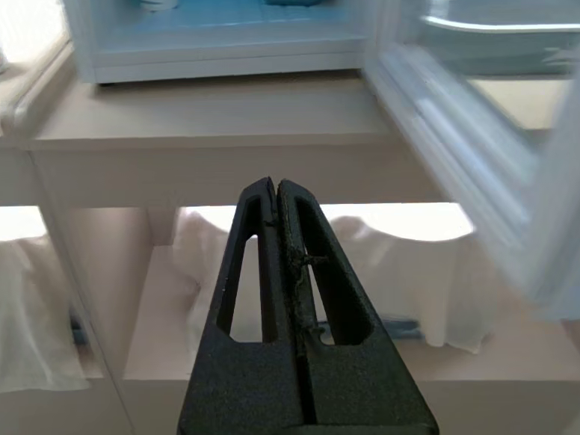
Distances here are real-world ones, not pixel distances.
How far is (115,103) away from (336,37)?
27.4 centimetres

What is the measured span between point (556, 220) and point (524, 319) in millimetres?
766

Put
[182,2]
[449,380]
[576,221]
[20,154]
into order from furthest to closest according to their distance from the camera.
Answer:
[449,380] > [182,2] > [20,154] > [576,221]

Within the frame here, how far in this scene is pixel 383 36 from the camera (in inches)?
21.22

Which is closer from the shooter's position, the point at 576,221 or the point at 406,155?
the point at 576,221

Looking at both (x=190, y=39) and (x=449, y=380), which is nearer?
(x=190, y=39)

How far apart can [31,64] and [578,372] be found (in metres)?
1.02

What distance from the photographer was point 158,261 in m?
1.02

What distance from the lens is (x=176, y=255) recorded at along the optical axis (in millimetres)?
888

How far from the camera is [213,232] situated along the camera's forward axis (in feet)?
2.61

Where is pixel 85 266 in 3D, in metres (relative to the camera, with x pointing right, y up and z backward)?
(-0.292, -0.070, -0.667)

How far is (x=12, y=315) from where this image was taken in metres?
0.79

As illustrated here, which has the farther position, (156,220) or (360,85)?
(156,220)

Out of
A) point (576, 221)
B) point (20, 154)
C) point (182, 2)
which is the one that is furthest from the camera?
point (182, 2)

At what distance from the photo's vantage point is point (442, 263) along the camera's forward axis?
78.2 centimetres

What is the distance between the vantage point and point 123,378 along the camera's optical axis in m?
0.83

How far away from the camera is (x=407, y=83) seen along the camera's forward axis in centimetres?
47.8

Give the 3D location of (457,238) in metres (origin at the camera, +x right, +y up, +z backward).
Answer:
(0.251, -0.031, -0.773)

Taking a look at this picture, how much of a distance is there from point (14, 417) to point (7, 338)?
0.20 m

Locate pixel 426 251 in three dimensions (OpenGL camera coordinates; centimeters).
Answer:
(20.5, -5.2, -77.5)

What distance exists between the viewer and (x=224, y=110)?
1.815 ft

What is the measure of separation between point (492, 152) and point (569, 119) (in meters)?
0.09

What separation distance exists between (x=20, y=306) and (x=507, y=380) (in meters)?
0.84
